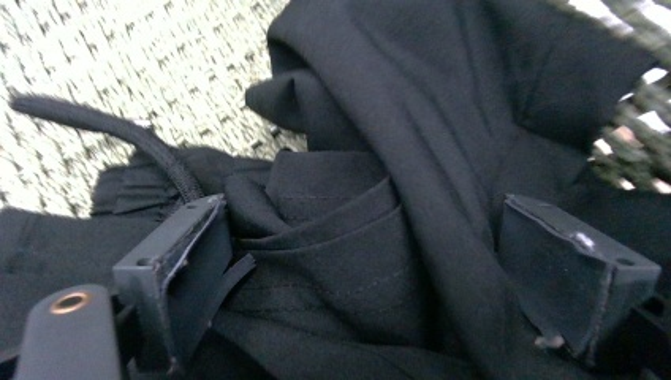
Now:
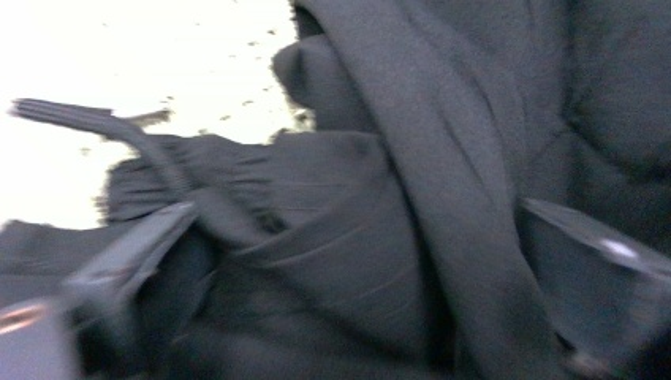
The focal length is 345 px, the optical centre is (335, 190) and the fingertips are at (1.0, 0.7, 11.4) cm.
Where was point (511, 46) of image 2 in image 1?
[460, 67]
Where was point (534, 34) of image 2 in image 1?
[477, 58]
